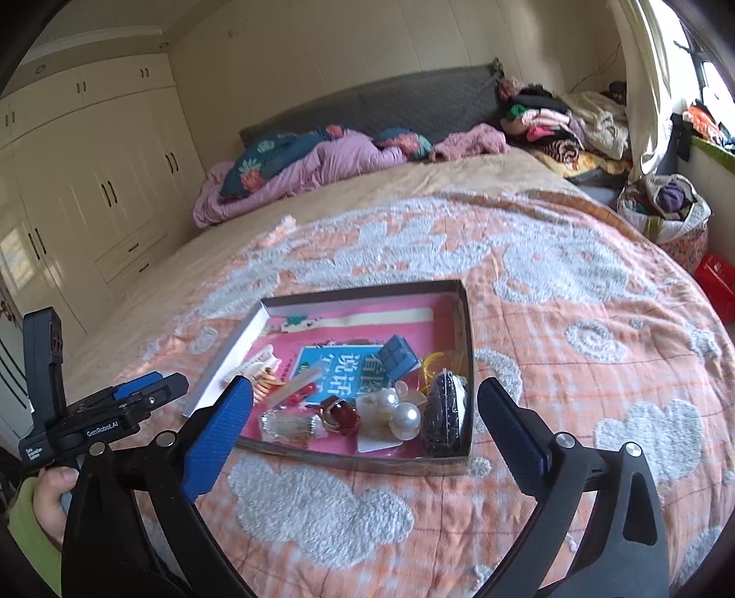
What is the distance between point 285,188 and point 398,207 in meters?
0.981

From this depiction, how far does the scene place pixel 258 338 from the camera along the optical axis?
404 mm

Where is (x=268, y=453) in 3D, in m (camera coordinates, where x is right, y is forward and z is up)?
(-0.094, 0.237, -0.148)

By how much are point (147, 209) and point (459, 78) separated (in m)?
2.690

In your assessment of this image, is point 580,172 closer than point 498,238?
No

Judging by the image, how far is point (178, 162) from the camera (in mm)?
2090

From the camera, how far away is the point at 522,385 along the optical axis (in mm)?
224

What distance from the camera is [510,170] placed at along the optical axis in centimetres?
87.4

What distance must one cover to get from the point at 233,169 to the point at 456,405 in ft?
5.452

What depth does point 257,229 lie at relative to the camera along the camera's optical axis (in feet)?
3.481

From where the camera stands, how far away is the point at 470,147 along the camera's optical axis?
3.984 ft

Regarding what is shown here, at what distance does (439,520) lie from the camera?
161mm

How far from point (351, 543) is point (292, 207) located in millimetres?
1266

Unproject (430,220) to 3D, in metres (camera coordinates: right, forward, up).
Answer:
(0.150, 0.619, 0.189)

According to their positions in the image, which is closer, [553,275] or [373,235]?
[553,275]

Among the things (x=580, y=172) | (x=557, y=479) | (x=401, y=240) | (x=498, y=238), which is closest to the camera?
(x=557, y=479)

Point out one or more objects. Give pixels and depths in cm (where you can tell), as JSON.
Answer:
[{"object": "blue case", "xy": [398, 359], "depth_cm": 26.0}, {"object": "bag", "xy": [662, 212]}, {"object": "shallow box", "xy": [465, 368], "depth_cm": 24.1}, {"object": "dark oval pouch", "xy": [443, 414], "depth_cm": 19.5}, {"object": "red ring", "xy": [342, 416]}]

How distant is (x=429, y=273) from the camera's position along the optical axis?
1.414 feet
